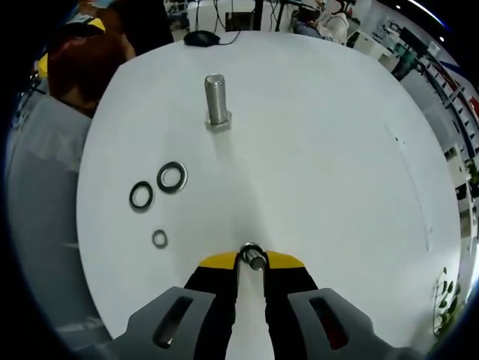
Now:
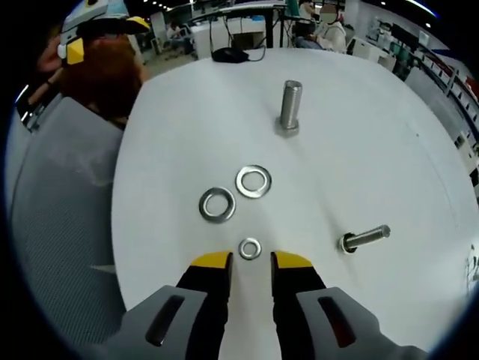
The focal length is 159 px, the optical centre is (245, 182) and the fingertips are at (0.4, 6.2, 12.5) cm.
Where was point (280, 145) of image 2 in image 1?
[208, 140]
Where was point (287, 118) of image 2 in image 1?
[214, 113]
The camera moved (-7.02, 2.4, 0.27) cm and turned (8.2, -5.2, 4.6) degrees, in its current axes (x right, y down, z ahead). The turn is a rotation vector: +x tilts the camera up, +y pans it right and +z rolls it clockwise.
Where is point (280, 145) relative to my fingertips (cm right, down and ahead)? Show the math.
Match in image 1: (208, 140)
Lens distortion: small
Without the rotation = (208, 140) rotated by (-8.2, 5.2, -4.6) degrees = (221, 166)
Disparity in x = 221 - 280 = -59 px
Pixels from centre = 221 - 245 = -24 px
Depth = (focal length · move right - pixels from centre · move ahead) / disparity = (159 · (-7.02) - (-24) · 0.27) / (-59) = (-1116.18 - (-6.48)) / (-59) = -1109.7 / (-59) = 18.8 cm
Right of the camera ≈ 4.3 cm
Down from the camera ≈ -4.6 cm
From the fingertips = (right, down, depth) - fingertips = (4.3, -4.6, 18.8) - (0.4, 6.2, 12.5) = (3.9, -10.8, 6.3) cm
Would the fingertips close on that exact spot? no
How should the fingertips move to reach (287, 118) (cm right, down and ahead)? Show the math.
Match in image 1: (214, 113)
Lens distortion: too large to triangulate
Depth by eye ≈ 16.7 cm
Right of the camera ≈ 4.8 cm
Down from the camera ≈ -7.3 cm
From the fingertips = (right, down, depth) - fingertips = (4.8, -7.3, 16.7) - (0.4, 6.2, 12.5) = (4.4, -13.5, 4.2) cm
Would the fingertips close on that exact spot? no
